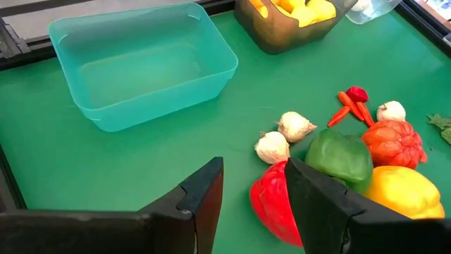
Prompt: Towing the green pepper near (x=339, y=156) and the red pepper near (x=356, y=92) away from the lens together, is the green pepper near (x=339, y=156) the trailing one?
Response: yes

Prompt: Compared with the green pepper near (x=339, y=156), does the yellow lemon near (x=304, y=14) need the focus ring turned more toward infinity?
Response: yes

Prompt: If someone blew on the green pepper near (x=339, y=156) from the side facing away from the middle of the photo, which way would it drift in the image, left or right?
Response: left

